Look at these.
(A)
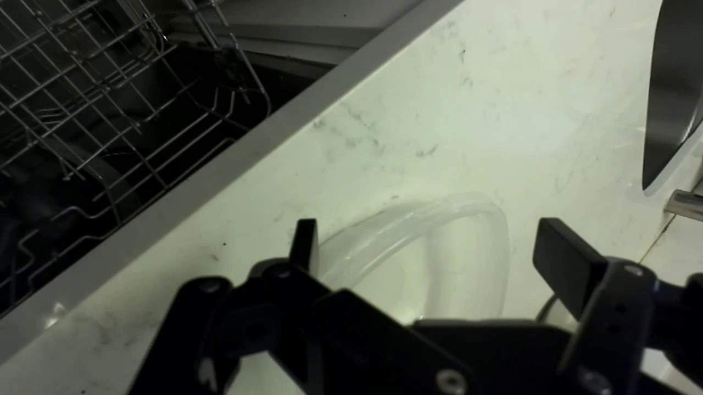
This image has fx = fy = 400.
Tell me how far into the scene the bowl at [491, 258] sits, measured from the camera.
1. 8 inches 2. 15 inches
2
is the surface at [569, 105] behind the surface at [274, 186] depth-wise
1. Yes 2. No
1
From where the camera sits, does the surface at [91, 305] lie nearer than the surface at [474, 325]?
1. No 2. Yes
1
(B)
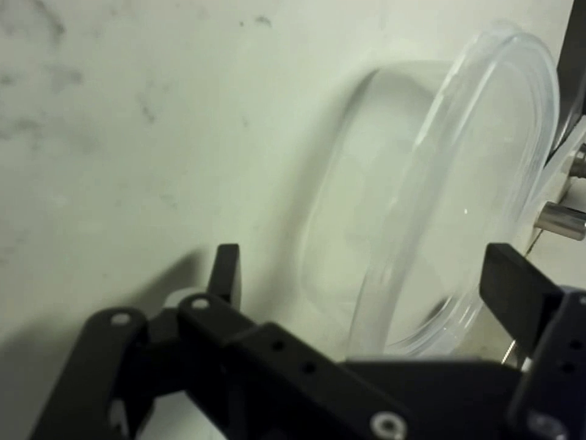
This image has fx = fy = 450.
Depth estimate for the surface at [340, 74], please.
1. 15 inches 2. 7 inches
2
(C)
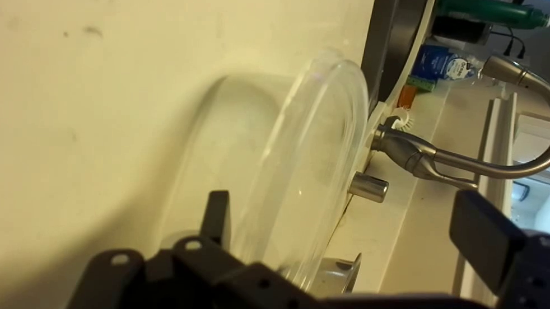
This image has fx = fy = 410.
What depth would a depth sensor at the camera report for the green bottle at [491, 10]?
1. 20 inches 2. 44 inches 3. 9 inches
2
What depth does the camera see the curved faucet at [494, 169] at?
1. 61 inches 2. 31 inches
2
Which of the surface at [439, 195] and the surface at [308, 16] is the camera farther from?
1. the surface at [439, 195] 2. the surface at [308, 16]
1
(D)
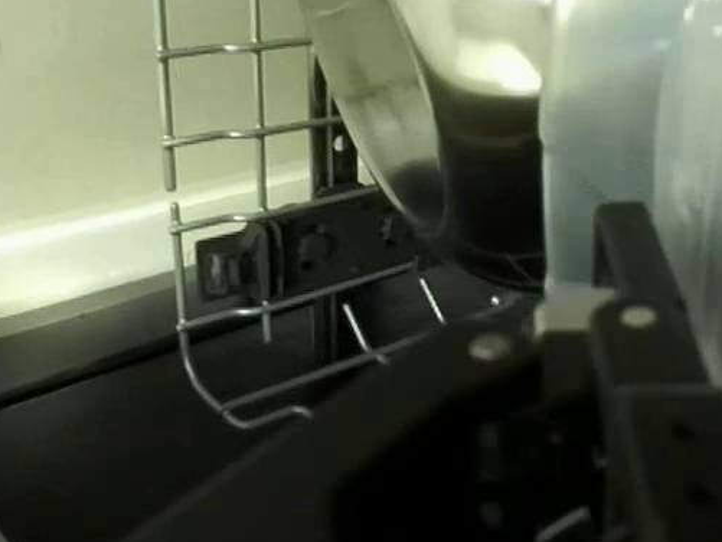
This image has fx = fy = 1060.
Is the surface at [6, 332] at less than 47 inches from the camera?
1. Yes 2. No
1
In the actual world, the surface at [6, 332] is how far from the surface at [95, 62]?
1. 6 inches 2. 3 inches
1
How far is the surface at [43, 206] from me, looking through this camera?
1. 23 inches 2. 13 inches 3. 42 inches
1
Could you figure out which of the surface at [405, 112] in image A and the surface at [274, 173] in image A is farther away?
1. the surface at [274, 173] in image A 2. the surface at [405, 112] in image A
2
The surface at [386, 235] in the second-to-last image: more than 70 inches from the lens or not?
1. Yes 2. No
2
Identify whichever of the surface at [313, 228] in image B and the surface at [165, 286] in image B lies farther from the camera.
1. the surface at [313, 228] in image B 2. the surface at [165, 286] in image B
1
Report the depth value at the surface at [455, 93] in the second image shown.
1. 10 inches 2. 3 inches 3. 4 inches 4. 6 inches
4
